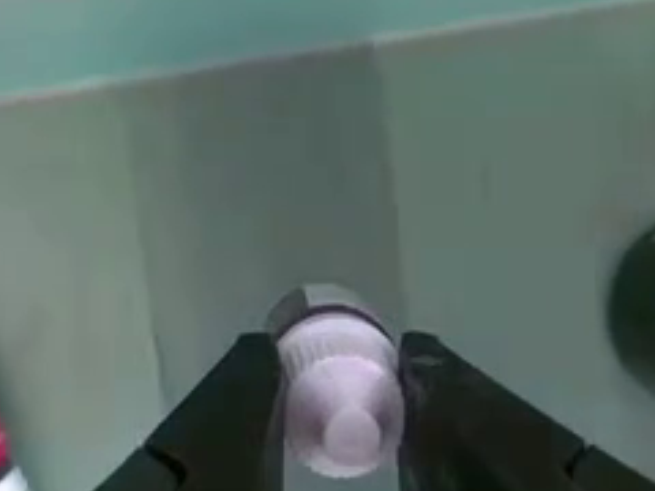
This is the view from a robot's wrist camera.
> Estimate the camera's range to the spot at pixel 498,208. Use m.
approximately 0.156 m
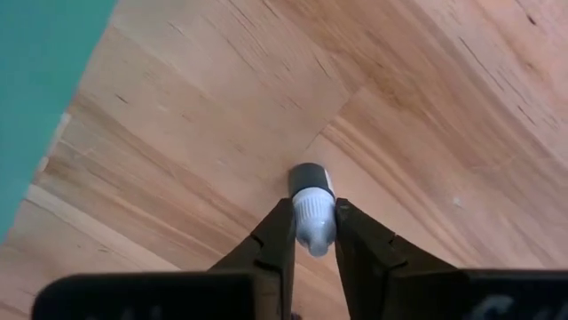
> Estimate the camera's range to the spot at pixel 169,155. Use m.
approximately 0.130 m
